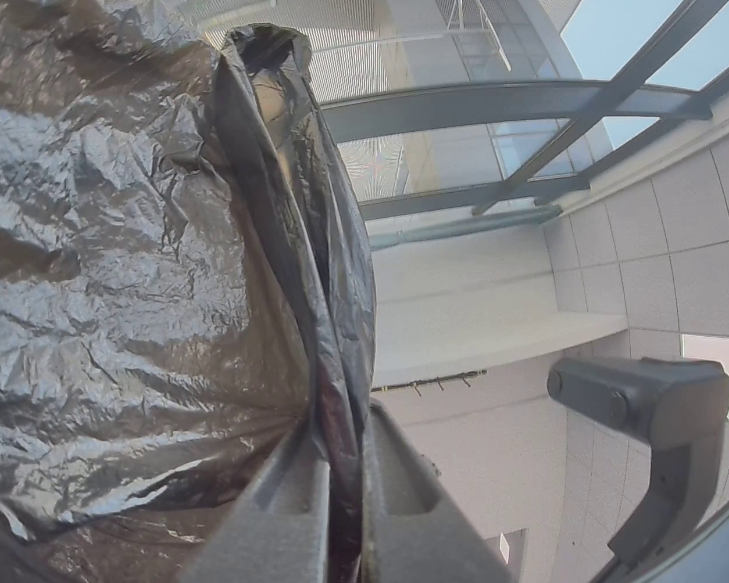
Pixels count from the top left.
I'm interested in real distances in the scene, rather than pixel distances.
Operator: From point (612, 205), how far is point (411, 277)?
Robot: The distance separating point (612, 205) and point (411, 277) is roughly 197 cm.
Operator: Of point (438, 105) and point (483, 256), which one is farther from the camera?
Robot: Seen from the camera, of point (483, 256) and point (438, 105) the further one is point (483, 256).
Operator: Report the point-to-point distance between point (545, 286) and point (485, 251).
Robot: The straight-line distance between point (545, 286) and point (485, 251) is 76 cm.
